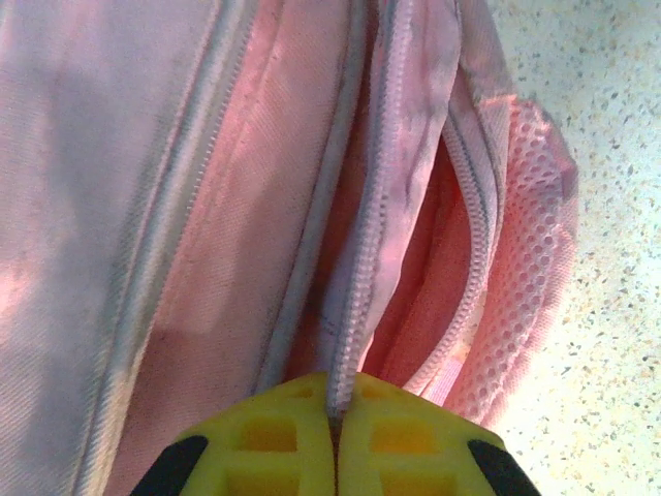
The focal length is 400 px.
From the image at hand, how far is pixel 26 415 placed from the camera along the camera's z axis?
0.345 feet

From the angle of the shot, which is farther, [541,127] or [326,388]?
[541,127]

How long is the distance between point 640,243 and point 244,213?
0.176m

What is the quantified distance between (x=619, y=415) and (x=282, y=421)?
184 millimetres

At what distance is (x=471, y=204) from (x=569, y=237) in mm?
27

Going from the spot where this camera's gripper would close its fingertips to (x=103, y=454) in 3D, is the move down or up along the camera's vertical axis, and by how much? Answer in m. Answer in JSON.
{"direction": "down", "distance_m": 0.020}

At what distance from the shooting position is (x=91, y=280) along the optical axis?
109mm

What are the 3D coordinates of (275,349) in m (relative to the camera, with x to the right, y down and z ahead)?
(-0.017, 0.032, 0.126)

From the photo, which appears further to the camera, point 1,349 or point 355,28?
point 355,28

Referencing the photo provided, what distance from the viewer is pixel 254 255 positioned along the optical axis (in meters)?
0.124

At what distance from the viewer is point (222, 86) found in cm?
11.1

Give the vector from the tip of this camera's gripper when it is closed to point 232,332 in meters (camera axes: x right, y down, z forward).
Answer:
(-0.031, -0.008, 0.030)

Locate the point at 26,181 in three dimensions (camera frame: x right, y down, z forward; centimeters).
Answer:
(-8.6, -1.9, 11.3)

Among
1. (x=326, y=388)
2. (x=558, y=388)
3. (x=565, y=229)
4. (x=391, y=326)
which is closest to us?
(x=326, y=388)

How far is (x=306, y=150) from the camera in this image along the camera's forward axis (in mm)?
128

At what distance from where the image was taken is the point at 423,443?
0.222 feet

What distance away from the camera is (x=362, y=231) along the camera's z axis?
0.269 ft

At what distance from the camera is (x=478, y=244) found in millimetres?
104

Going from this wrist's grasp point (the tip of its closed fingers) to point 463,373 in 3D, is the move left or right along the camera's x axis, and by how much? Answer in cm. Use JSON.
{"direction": "right", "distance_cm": 3.5}

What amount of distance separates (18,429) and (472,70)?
0.498ft

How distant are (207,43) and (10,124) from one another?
6.1cm

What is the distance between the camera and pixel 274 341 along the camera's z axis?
0.126 m

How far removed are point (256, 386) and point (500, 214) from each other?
8.8 centimetres

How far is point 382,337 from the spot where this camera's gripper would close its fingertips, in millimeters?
37

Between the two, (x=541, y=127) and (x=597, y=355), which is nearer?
(x=541, y=127)

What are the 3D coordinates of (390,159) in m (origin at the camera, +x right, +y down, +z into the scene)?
(0.013, -0.018, 0.084)

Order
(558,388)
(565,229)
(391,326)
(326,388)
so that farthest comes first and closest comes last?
(558,388) > (391,326) > (565,229) > (326,388)
